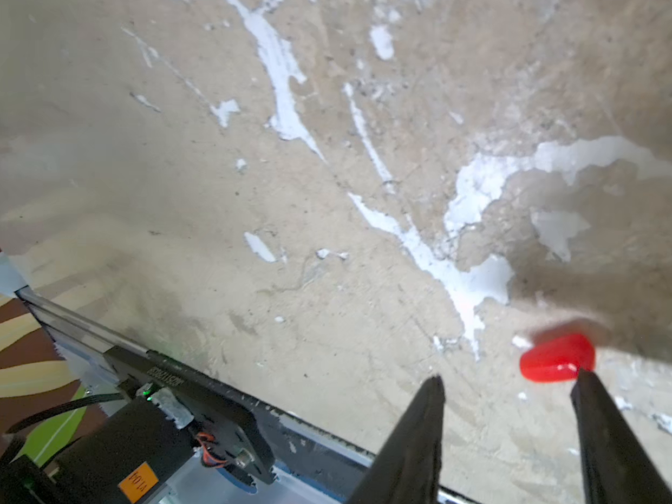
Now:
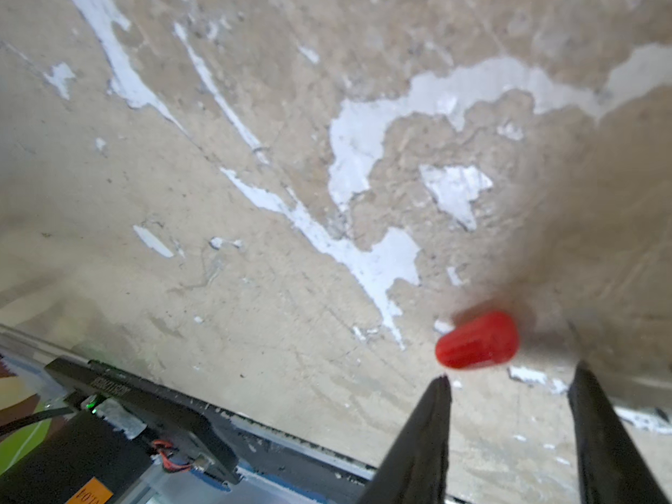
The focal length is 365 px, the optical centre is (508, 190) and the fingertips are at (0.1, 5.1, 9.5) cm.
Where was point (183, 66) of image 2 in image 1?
[341, 114]
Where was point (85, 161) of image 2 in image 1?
[220, 176]
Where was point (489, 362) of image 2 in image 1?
[557, 378]
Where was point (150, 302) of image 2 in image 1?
[235, 300]
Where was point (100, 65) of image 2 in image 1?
[266, 105]
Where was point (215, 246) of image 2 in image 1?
[320, 256]
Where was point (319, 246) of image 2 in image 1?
[421, 264]
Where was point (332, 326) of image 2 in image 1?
[413, 334]
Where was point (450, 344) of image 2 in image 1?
[524, 358]
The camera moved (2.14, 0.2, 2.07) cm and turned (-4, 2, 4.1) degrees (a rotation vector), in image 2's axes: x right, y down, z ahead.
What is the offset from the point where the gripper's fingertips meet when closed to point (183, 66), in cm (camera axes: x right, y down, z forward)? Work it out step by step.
Same point in image 1: (341, 114)
Lens distortion: small
Corrected for the turn = (341, 114) rotated by (4, -2, -4.1) degrees = (316, 99)
Disparity in x = 316 − 183 = 133 px
Pixels from centre = 316 − 508 = -192 px
Depth = (focal length × move right − pixels from centre × move ahead) ÷ disparity = (365 × 2.14 − (-192) × 2.07) ÷ 133 = (781.1 − (-397.44)) ÷ 133 = 1178.54 ÷ 133 = 8.9 cm
Right of the camera ≈ -7.9 cm
Down from the camera ≈ -2.8 cm
Offset = (right, down, depth) − fingertips = (-7.9, -2.8, 8.9) − (0.1, 5.1, 9.5) = (-8.0, -7.9, -0.6) cm
Between the fingers? no
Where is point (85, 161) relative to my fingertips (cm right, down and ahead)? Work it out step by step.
Same point in image 1: (220, 176)
Lens distortion: small
Corrected for the turn = (220, 176) rotated by (4, -2, -4.1) degrees = (197, 171)
Disparity in x = 197 − 85 = 112 px
Pixels from centre = 197 − 508 = -311 px
Depth = (focal length × move right − pixels from centre × move ahead) ÷ disparity = (365 × 2.14 − (-311) × 2.07) ÷ 112 = (781.1 − (-643.77)) ÷ 112 = 1424.87 ÷ 112 = 12.7 cm
Right of the camera = (x − centre x) × depth ÷ focal length = (85 − 508) × 12.7 ÷ 365 = -14.7 cm
Down from the camera = (y − centre y) × depth ÷ focal length = (161 − 190) × 12.7 ÷ 365 = -1.0 cm
Offset = (right, down, depth) − fingertips = (-14.7, -1.0, 12.7) − (0.1, 5.1, 9.5) = (-14.8, -6.1, 3.2) cm
Between the fingers? no
